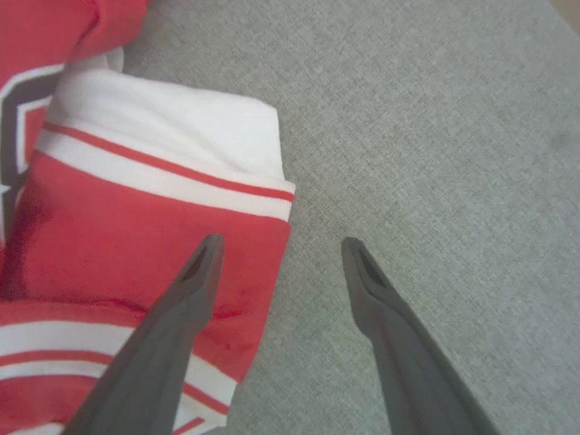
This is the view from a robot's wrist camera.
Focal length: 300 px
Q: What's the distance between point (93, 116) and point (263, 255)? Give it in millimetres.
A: 81 mm
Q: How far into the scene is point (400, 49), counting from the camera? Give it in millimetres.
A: 136 mm
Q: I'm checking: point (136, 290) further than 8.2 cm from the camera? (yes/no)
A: yes
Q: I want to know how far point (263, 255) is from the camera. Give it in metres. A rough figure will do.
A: 0.11 m
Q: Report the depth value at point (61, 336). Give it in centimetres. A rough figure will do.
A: 9 cm
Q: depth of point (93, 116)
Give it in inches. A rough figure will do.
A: 4 in
